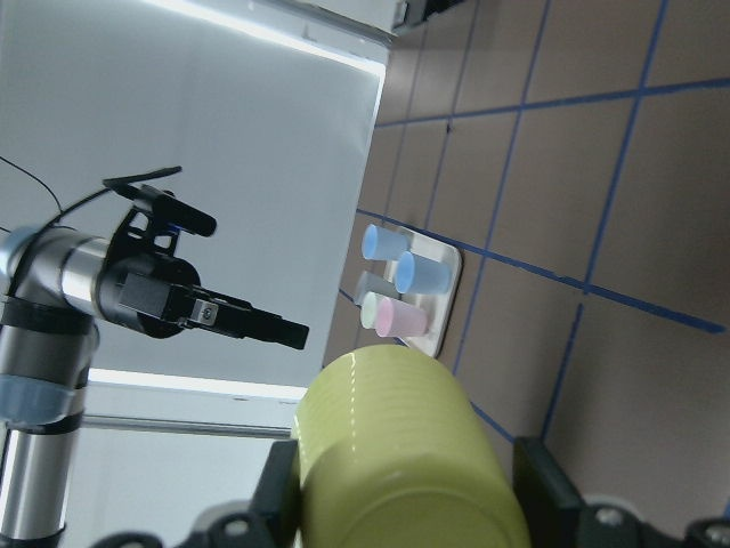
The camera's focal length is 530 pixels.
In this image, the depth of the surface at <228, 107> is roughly 230.2 centimeters.
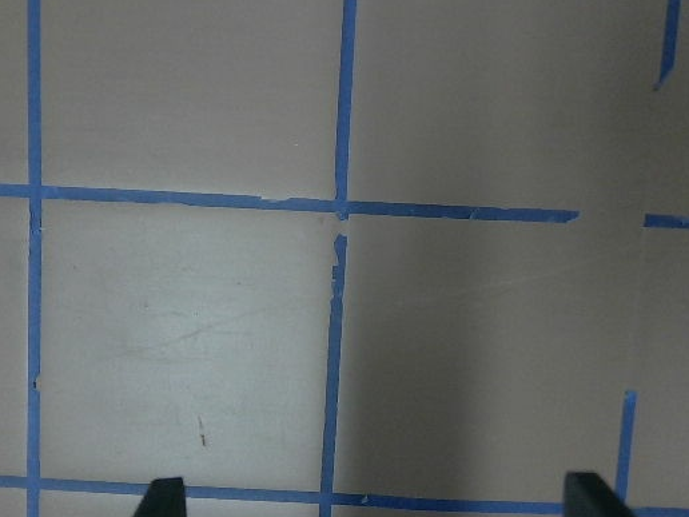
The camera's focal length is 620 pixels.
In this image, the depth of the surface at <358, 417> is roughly 50.2 centimeters.
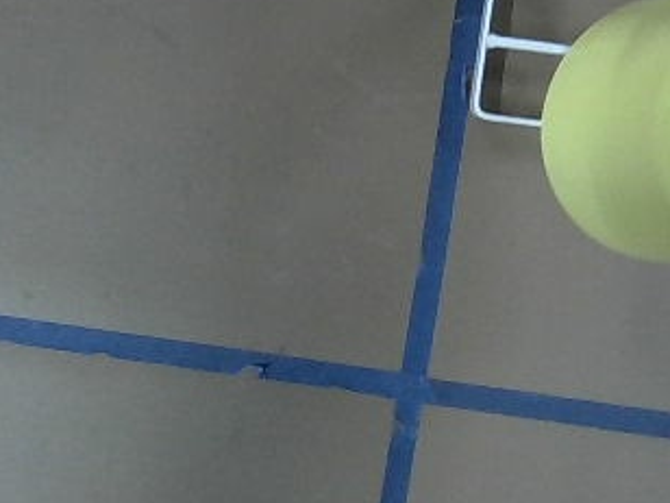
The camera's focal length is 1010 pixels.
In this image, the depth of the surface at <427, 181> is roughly 36.9 centimeters.
